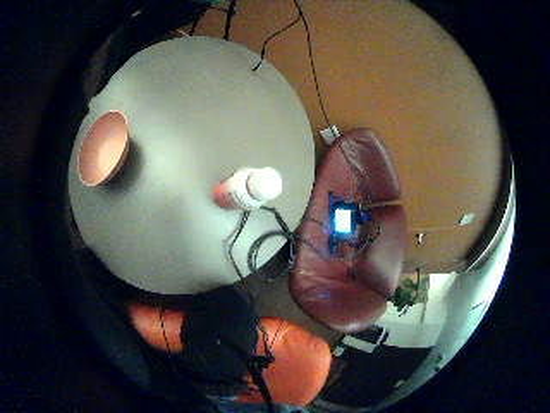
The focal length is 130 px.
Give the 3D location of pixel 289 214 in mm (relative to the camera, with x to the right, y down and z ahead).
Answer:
(35, 52, 436)

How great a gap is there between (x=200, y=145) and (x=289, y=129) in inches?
13.64

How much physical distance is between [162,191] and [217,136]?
0.20 meters

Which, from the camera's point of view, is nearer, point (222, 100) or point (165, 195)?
point (165, 195)

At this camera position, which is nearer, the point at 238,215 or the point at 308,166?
the point at 238,215

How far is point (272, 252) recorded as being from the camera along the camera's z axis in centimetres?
37.8

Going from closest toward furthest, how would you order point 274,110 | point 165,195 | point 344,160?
point 165,195, point 274,110, point 344,160

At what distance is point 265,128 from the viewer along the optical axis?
1.346ft

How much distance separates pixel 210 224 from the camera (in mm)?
281

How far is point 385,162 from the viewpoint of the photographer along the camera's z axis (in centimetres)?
64.0

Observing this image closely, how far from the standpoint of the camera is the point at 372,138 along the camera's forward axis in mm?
618

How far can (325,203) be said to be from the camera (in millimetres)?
537

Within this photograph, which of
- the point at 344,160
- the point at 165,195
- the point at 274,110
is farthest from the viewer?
the point at 344,160

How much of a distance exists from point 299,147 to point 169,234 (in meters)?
0.52

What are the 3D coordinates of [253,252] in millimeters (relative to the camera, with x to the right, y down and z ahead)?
(-71, 147, 340)

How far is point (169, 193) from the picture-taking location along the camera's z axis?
228 millimetres

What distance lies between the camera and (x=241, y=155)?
0.35 m

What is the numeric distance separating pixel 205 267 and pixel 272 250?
0.643 ft

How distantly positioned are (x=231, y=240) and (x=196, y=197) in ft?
0.44

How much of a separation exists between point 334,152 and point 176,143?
2.190 feet

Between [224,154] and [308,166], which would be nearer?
[224,154]

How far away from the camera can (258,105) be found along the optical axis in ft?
1.31

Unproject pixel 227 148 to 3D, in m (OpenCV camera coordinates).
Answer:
(-0.140, -0.137, 0.327)
